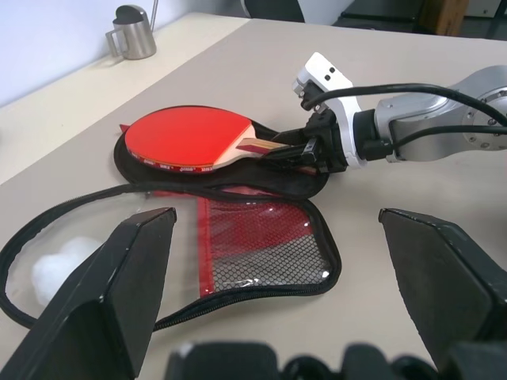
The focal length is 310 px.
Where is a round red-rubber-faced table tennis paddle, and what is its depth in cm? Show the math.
Pixel: (219, 142)
Edge pixels: (125, 139), (260, 139)
Span in the image = 260 - 125 = 135 px
Real span ≈ 16.9 cm
Depth = focal length · real span / span in the image = 310 · 16.9 / 135 = 38.8 cm
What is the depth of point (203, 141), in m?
0.374
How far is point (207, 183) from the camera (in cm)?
34.4
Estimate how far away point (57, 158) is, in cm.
42.5
